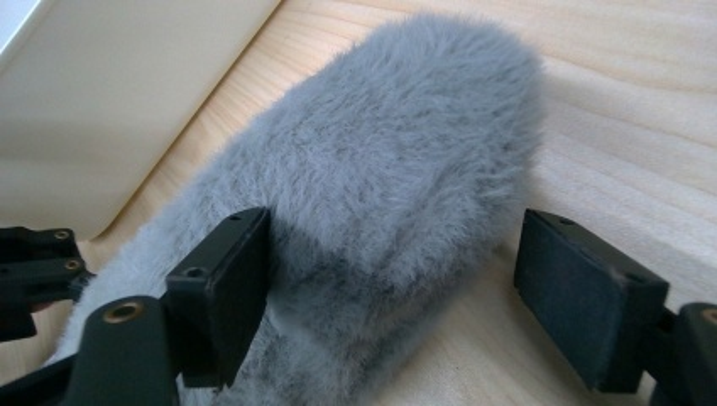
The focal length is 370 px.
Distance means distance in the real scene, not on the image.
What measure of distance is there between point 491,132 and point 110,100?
207mm

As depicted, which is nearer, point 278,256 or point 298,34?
point 278,256

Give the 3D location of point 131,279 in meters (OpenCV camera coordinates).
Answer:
(-0.061, 0.021, 0.098)

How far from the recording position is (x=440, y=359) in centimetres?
11.9

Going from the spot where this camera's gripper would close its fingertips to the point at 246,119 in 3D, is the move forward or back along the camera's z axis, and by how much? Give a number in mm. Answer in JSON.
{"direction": "forward", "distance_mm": 108}

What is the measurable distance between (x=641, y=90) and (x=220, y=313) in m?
0.140

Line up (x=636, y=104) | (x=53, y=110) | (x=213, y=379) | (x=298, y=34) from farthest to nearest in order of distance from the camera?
(x=298, y=34), (x=53, y=110), (x=636, y=104), (x=213, y=379)

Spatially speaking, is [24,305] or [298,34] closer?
[24,305]

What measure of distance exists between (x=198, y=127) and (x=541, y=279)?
0.226m

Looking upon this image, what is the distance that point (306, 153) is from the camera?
9.4 cm

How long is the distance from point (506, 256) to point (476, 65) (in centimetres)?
6.3

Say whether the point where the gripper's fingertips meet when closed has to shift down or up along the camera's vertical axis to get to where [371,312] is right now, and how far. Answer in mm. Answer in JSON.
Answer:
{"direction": "down", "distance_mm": 20}

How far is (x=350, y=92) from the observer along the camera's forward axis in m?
0.096

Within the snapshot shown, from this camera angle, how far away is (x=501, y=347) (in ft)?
0.368

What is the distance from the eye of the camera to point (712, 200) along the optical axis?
0.328 feet

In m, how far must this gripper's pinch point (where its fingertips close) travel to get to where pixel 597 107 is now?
0.083

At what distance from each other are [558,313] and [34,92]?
236mm

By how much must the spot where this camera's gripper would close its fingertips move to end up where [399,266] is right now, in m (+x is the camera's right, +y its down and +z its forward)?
(0.001, 0.008, -0.029)

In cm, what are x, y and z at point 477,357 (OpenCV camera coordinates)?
(3.7, 4.8, 11.4)

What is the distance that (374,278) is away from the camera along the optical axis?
8.4cm

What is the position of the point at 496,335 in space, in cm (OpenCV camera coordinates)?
(4.3, 4.1, 11.4)

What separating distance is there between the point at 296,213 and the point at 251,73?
17.6 centimetres

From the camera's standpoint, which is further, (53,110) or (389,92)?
(53,110)

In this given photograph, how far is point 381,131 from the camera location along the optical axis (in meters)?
0.090

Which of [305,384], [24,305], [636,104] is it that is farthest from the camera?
[24,305]

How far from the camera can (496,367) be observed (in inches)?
4.36

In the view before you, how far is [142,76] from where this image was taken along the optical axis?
0.675 ft
